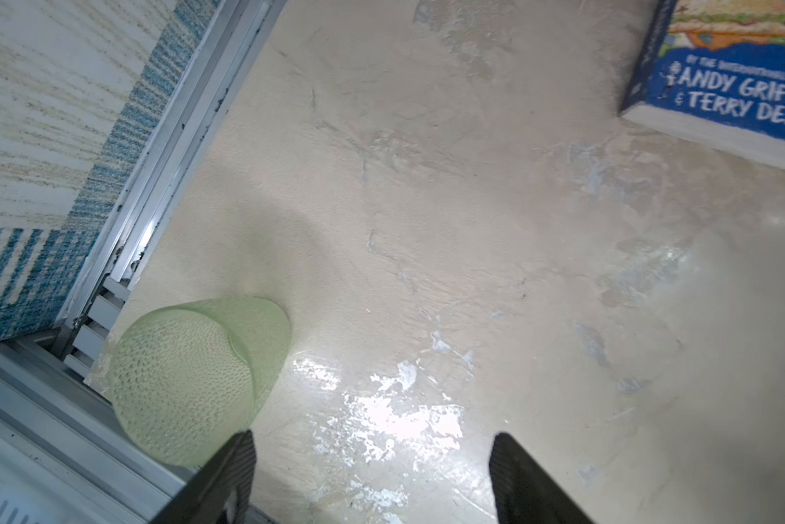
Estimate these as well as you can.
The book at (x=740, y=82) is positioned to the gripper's right.
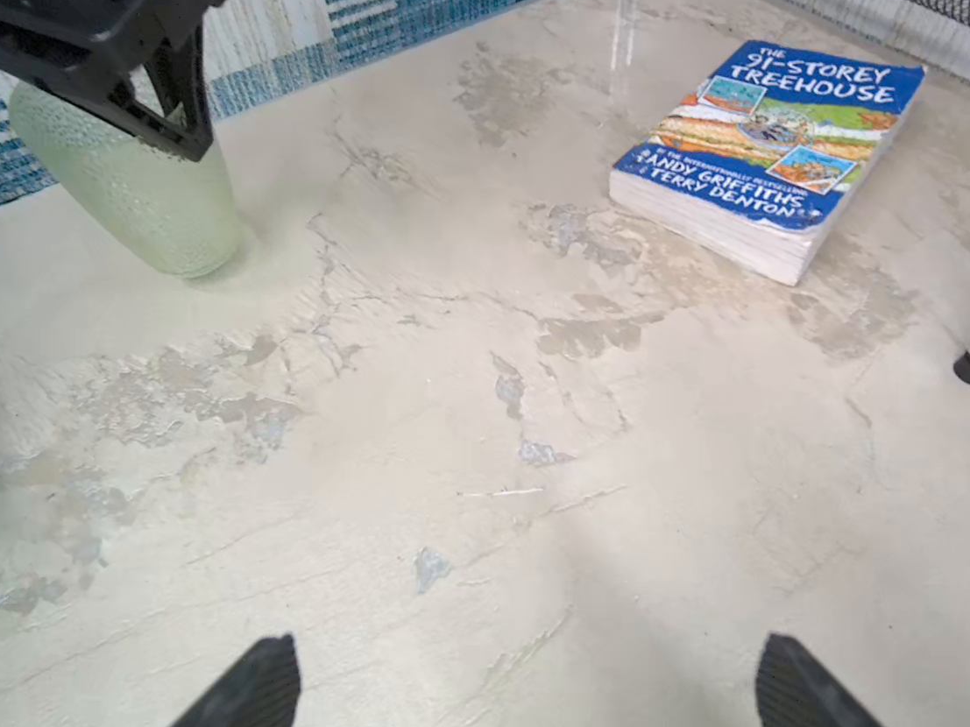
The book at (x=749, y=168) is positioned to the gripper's right.
